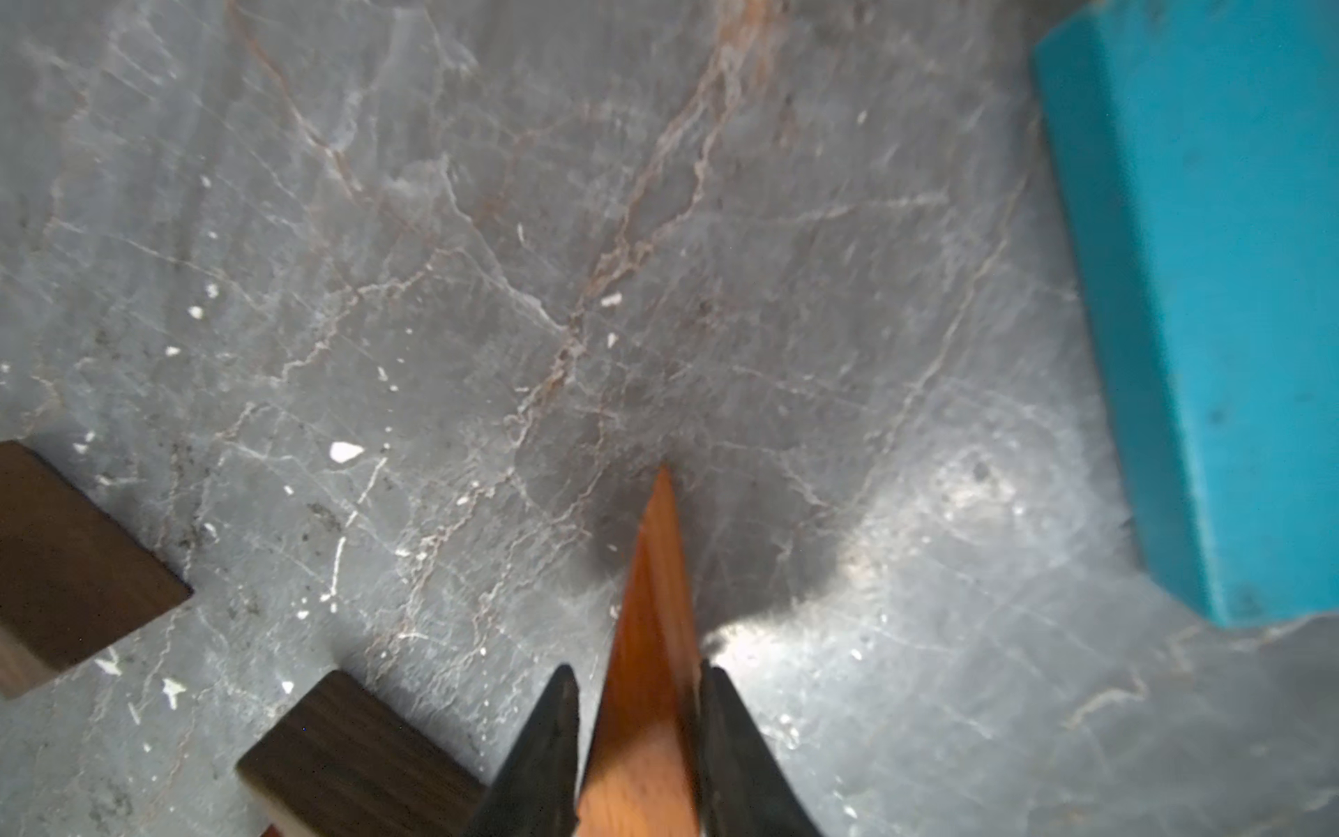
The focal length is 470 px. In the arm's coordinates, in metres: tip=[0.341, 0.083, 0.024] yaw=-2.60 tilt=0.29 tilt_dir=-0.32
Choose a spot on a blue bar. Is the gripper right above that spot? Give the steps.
Blue bar: at (1194, 290)
Spot straight below the gripper: (648, 686)
Error right in the image ≈ 0.077 m
Error up in the image ≈ 0.072 m
Image right, in the arm's axes = (cos(yaw), sin(yaw)) = (cos(-2.60), sin(-2.60)) = (-0.857, -0.516)
Image up, in the arm's axes = (-sin(yaw), cos(yaw)) = (0.516, -0.857)
Move = error right × image right + error up × image up = 0.077 × (-0.857, -0.516) + 0.072 × (0.516, -0.857) = (-0.029, -0.101) m
Target = tip + move = (0.341, 0.083) + (-0.029, -0.101) = (0.312, -0.018) m
Length of the move = √((-0.029)² + (-0.101)²) = 0.105 m
Lined up (within 0.02 m)? 0.105 ≥ 0.02, so no
